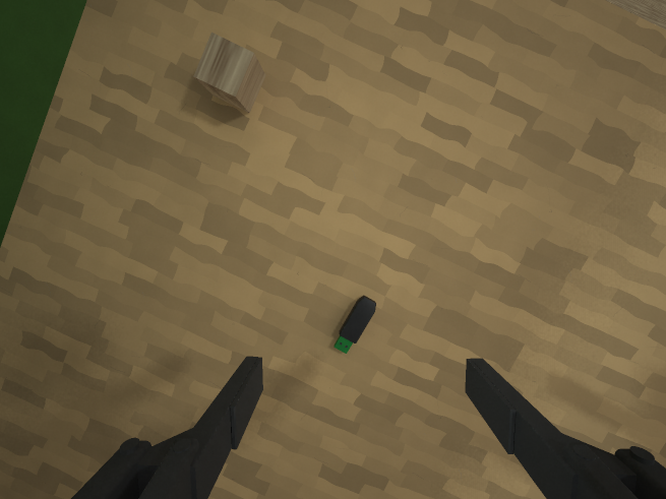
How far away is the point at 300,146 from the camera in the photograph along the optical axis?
228 millimetres

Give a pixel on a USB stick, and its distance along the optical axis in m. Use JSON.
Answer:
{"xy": [355, 323], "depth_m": 0.236}

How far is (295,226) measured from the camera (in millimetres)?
236

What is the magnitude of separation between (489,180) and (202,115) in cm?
23.6

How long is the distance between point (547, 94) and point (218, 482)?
43.0 cm

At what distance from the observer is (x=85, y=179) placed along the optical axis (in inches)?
9.21

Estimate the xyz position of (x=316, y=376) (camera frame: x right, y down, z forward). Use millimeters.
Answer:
(-15, 109, 251)

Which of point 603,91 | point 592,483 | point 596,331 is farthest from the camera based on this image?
point 596,331

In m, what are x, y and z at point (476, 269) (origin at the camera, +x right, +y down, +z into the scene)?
(0.118, 0.016, 0.238)

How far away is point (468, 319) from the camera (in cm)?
24.3

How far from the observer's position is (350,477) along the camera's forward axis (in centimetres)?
26.2

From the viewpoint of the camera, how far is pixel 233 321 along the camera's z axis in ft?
0.809

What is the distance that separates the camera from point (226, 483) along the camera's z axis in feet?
0.870

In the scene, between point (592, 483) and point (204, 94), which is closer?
point (592, 483)

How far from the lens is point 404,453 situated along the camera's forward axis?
0.849 feet

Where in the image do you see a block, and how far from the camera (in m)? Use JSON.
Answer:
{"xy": [230, 72], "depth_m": 0.192}

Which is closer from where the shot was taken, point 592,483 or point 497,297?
point 592,483

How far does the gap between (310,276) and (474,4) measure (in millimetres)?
247

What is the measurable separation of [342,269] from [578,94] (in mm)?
230
